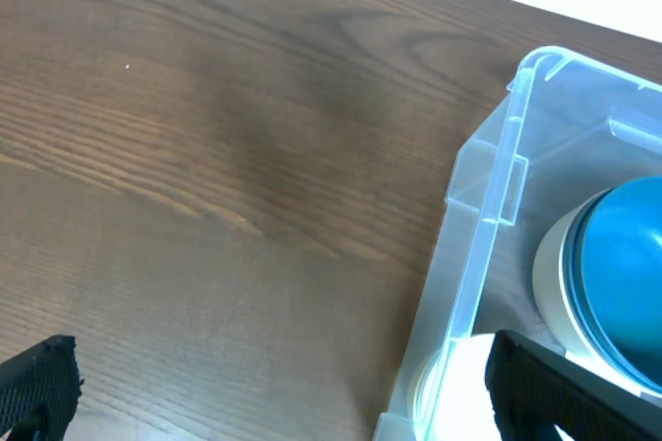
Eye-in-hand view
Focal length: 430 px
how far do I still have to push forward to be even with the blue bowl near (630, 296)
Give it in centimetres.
22.8 centimetres
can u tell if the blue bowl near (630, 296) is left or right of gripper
right
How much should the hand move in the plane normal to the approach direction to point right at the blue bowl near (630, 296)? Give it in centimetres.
right by 31.3 centimetres; down by 16.4 centimetres
